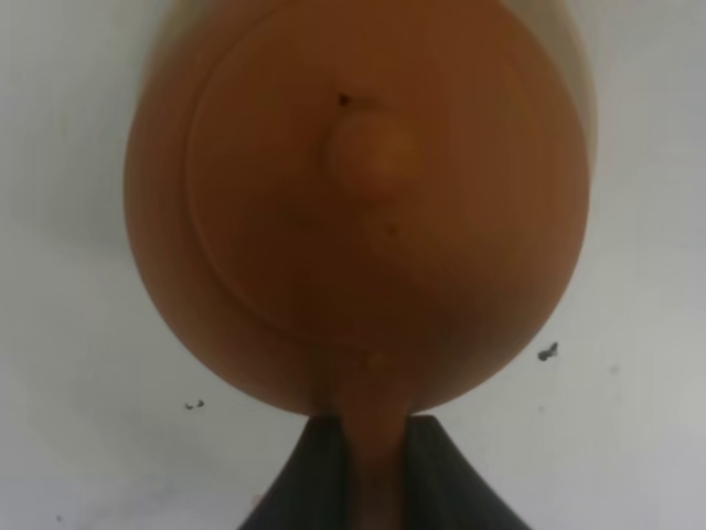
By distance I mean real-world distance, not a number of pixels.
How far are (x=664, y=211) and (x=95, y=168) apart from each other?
0.466 ft

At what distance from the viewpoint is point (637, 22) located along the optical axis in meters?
0.16

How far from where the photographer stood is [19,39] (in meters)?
0.16

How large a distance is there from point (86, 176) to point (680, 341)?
0.16 metres

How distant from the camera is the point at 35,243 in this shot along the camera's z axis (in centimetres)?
17.4

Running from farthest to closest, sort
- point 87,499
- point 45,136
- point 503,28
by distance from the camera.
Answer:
1. point 87,499
2. point 45,136
3. point 503,28

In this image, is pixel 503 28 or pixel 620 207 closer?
pixel 503 28

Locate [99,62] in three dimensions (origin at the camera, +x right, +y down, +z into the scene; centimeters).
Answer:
(-5.9, -4.7, 15.9)

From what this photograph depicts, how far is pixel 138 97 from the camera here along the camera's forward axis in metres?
0.16

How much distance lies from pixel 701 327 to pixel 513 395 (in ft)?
0.17

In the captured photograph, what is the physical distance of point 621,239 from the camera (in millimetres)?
170

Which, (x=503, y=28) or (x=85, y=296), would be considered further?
(x=85, y=296)

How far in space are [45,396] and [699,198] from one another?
17.9cm

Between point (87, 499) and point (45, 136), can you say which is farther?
point (87, 499)

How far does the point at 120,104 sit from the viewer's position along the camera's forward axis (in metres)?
0.16

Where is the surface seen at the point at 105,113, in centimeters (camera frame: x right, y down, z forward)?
(-5.9, -3.6, 16.3)

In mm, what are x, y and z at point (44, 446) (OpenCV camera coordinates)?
(-85, 51, 188)

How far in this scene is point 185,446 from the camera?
18.9cm

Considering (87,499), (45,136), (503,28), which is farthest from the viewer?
(87,499)

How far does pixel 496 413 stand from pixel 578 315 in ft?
0.11

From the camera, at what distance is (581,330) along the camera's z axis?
6.99 inches

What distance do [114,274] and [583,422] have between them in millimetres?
132

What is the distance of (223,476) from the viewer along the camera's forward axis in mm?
191
